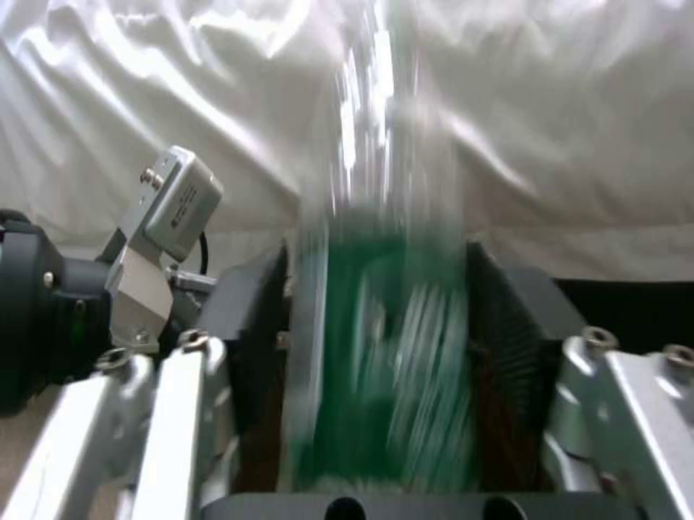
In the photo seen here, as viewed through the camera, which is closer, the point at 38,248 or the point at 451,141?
the point at 38,248

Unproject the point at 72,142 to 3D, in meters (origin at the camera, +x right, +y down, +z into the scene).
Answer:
(-0.261, -0.086, 0.331)

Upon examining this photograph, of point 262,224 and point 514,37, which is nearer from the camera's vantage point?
point 514,37

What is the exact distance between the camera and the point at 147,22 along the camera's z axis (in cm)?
28.4

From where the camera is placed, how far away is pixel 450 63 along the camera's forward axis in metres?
0.248

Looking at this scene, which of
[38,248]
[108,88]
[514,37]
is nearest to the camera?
[38,248]

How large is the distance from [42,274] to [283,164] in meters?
0.180

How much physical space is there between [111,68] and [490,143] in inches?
12.51

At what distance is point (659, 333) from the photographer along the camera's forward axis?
1.037 feet

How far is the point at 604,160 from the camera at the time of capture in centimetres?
25.6

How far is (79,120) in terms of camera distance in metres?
0.322

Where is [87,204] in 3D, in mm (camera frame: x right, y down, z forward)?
(-267, -45, 358)

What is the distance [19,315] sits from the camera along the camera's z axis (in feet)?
0.456

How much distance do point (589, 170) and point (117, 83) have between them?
0.391 meters

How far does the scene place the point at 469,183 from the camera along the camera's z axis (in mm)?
274

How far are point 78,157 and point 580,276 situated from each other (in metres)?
0.473

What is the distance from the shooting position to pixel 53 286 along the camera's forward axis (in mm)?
149

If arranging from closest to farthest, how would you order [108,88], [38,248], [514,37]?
[38,248]
[514,37]
[108,88]

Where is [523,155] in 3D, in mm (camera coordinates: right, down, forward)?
(135, -61, 262)

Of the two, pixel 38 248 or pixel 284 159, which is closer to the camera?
pixel 38 248

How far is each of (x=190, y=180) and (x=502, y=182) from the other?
22.1 cm

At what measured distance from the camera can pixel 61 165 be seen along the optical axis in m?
0.343

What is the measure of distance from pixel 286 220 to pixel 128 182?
0.158 metres
